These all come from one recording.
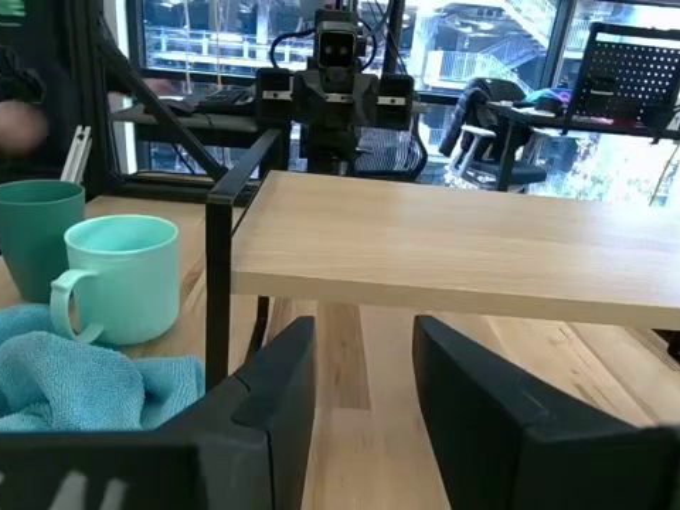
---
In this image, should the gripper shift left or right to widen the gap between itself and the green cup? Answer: right
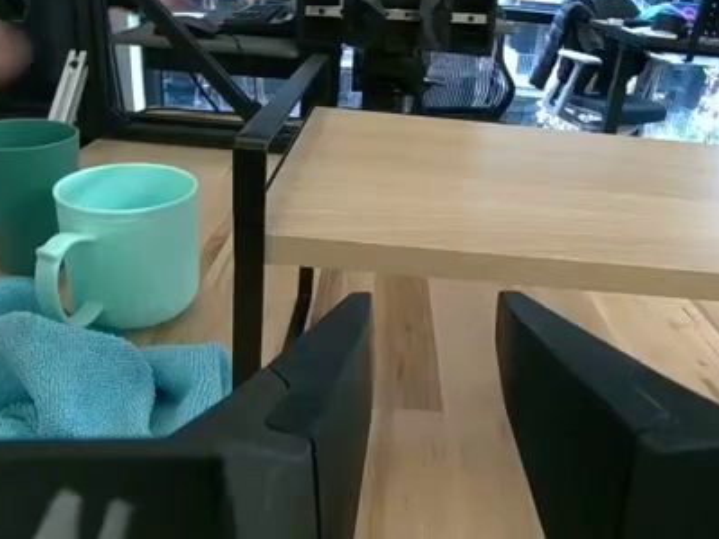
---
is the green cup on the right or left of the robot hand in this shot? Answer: left
